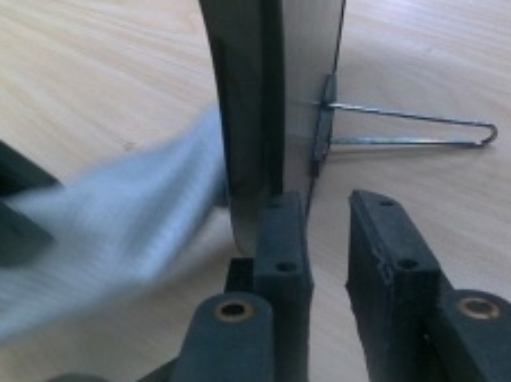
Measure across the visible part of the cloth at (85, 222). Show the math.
Actual size ≈ 3.9 cm
Edge pixels: (68, 183), (118, 296)
Apparent size = sqrt((118 - 68)^2 + (296 - 183)^2) = 124 px
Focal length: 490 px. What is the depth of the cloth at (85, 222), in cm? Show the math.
Depth = focal length * actual size / apparent size = 490 * 3.9 / 124 = 15.4 cm
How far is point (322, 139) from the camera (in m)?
0.207
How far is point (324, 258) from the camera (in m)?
0.194
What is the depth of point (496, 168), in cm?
20.3
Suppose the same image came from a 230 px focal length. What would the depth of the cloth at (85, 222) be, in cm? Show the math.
Depth = focal length * actual size / apparent size = 230 * 3.9 / 124 = 7.2 cm
